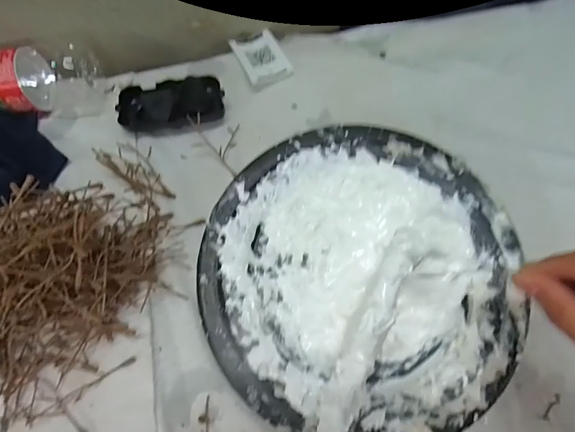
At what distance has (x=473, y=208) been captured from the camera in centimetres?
32.8

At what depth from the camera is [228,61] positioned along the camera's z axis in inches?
16.92

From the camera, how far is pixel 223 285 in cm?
31.3

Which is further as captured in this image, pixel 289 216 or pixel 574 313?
pixel 289 216

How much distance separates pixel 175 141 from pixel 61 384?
254mm

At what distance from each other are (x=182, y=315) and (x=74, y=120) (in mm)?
249

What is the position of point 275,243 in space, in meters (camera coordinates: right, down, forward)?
(-0.011, 0.025, 0.335)

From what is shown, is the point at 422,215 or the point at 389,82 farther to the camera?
the point at 389,82

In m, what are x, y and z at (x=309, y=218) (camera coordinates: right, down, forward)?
(0.020, 0.003, 0.335)

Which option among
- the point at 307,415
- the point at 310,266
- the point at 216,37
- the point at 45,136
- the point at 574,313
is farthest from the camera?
the point at 216,37

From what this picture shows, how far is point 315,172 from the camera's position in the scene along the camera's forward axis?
1.129 ft

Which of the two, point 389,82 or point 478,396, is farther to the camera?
point 389,82

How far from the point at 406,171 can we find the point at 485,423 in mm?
224

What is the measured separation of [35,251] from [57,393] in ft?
0.419

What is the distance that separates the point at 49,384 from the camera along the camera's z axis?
1.063 ft

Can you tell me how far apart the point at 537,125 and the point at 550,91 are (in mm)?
55

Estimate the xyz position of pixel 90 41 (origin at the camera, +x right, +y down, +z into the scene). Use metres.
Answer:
(-0.217, -0.193, 0.409)

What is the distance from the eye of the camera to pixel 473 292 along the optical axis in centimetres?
30.8

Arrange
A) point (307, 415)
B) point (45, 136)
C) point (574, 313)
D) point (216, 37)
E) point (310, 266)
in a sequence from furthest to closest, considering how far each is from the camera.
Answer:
point (216, 37) > point (45, 136) > point (310, 266) > point (307, 415) > point (574, 313)

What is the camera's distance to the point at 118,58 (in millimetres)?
434

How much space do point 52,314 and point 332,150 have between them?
0.283 meters

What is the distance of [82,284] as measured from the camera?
301 millimetres

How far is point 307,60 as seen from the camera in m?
0.423
